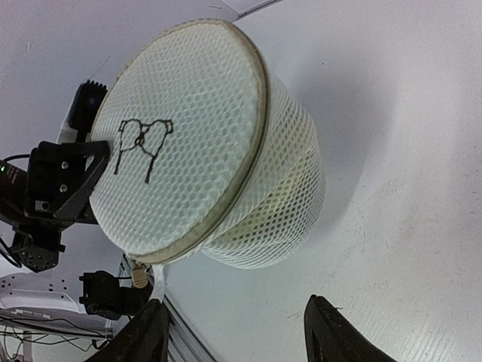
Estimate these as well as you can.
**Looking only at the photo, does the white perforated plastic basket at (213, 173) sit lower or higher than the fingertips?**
The white perforated plastic basket at (213, 173) is higher in the photo.

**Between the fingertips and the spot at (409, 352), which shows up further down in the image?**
In the image, the spot at (409, 352) appears further down.

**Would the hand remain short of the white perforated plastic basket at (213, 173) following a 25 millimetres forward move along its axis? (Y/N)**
Y

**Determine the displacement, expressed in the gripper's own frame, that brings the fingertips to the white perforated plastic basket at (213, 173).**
Shift 0.4 inches left, 1.7 inches up and 1.5 inches forward.

